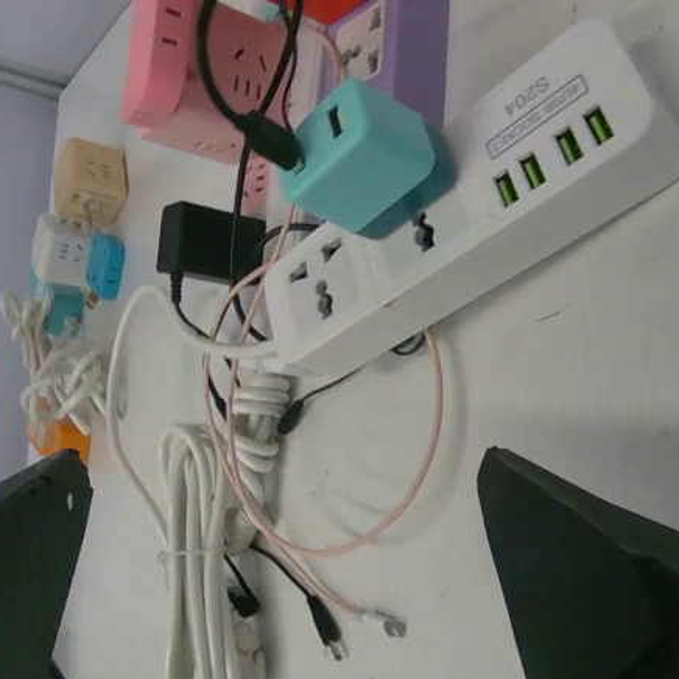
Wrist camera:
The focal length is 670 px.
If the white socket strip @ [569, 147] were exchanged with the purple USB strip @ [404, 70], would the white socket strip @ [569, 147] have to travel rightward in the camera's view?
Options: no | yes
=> no
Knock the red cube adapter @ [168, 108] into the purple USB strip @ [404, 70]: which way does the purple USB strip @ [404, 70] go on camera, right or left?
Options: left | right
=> right
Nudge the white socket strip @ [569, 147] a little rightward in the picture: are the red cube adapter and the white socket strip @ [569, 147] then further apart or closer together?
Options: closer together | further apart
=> further apart
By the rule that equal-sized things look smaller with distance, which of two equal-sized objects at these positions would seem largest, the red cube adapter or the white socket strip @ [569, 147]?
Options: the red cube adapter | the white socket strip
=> the white socket strip
